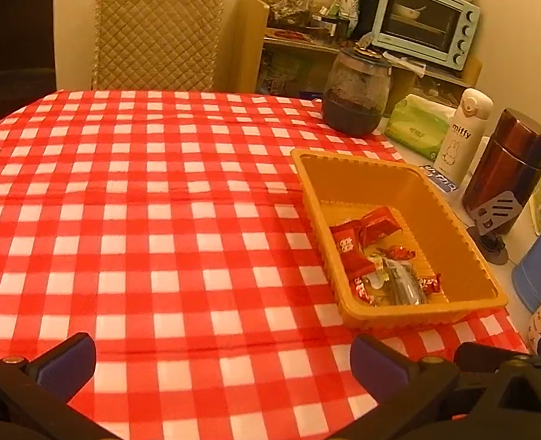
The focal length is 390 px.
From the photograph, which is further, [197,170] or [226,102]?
[226,102]

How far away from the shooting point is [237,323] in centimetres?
36.5

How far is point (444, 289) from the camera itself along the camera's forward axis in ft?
1.511

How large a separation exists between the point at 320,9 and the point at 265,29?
457mm

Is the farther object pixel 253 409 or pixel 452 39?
pixel 452 39

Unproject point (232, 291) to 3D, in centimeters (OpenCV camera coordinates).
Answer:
(-3.8, 7.3, 39.5)

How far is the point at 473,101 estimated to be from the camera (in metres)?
0.601

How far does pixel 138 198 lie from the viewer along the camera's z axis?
1.564 feet

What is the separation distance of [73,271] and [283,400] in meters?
0.247

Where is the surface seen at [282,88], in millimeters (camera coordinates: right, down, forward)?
(60, -548, 1575)

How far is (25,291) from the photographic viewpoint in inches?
13.08

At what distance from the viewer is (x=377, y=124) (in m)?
0.751

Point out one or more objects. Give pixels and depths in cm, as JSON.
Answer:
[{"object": "red-checked tablecloth", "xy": [103, 235], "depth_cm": 41.6}, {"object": "yellow tray", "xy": [469, 245], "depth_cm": 44.2}]

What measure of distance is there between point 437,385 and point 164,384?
10.62 inches

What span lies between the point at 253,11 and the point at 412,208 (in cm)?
95.4

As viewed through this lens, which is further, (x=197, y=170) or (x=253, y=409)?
(x=197, y=170)

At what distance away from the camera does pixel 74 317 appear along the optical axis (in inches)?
12.79

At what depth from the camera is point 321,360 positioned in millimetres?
351
